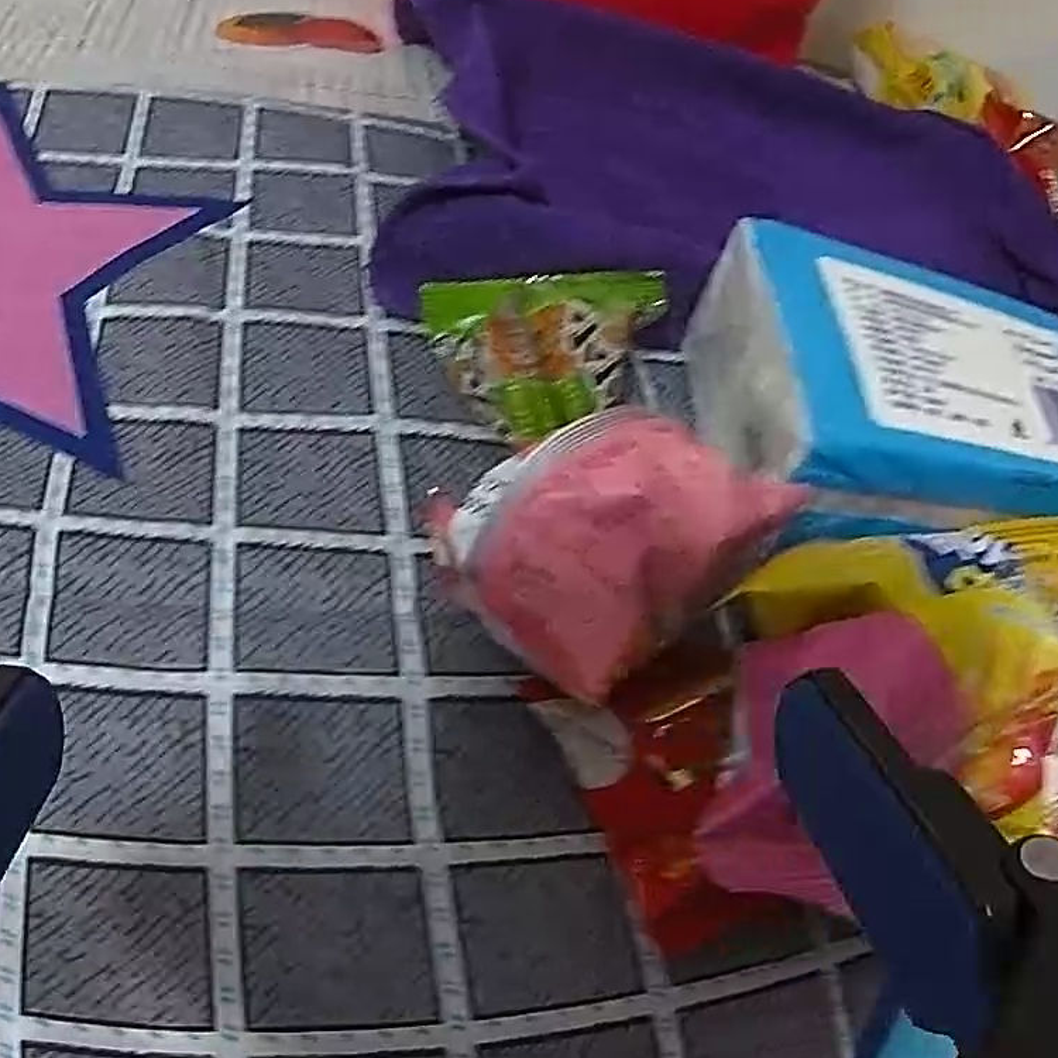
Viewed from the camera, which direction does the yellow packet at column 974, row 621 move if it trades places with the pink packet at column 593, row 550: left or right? left
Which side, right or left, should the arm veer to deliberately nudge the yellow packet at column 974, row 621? right
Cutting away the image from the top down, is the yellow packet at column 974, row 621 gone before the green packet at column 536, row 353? no
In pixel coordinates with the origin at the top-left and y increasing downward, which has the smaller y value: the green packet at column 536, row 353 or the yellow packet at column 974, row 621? the green packet
